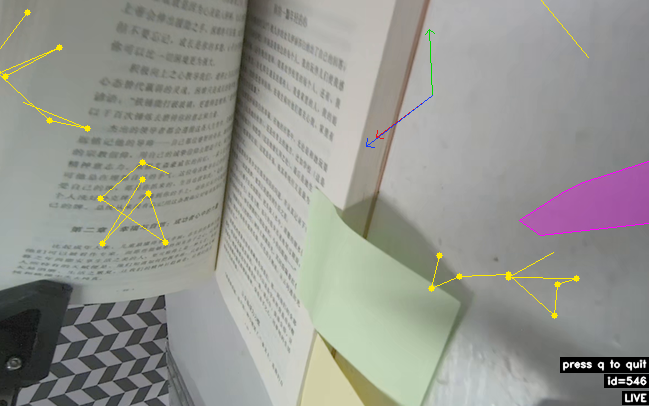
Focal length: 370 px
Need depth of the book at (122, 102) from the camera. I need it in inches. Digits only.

6.4

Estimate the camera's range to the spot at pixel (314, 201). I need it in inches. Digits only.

6.1

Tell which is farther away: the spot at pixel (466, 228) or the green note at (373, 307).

green note at (373, 307)

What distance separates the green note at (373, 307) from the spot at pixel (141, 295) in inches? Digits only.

6.7

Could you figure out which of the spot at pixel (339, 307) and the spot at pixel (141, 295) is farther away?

spot at pixel (141, 295)

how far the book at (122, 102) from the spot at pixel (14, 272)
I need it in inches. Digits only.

3.8

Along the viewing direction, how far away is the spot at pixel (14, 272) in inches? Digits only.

7.2

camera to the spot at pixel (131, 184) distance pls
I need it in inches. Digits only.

7.3

